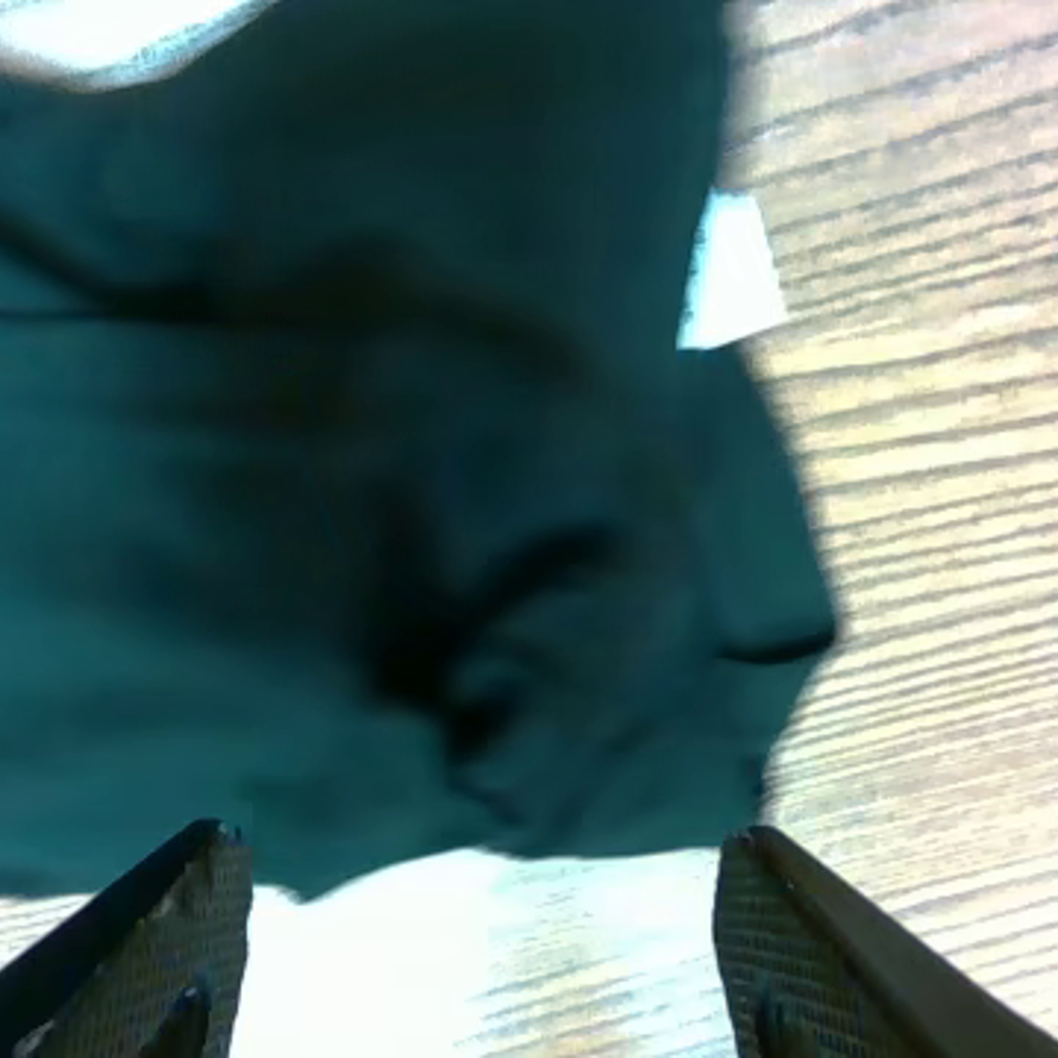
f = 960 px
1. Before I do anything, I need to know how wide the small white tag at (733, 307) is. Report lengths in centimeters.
1.6
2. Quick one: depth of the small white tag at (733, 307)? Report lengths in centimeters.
17.8
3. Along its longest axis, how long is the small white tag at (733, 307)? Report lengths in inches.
1.0
